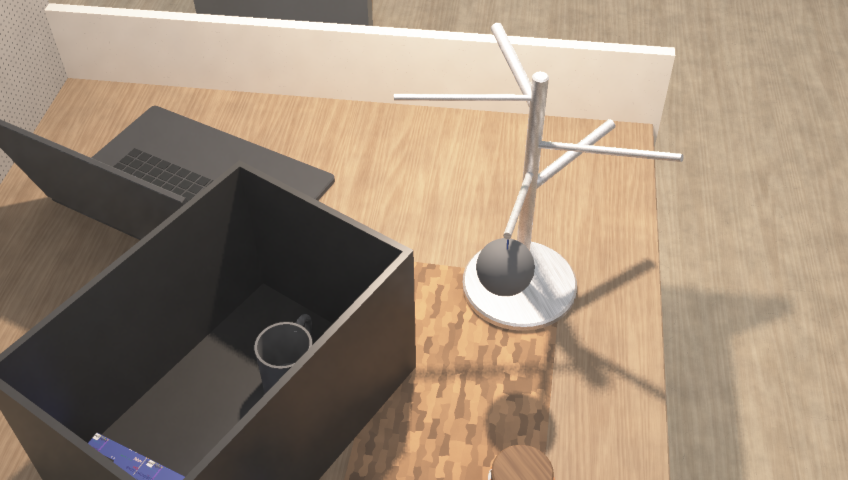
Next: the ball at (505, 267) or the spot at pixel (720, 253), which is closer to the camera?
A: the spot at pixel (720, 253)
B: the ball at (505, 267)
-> B
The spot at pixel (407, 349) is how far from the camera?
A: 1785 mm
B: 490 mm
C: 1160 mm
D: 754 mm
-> C
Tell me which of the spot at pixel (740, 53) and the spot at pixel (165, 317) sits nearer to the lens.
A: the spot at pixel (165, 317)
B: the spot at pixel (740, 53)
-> A
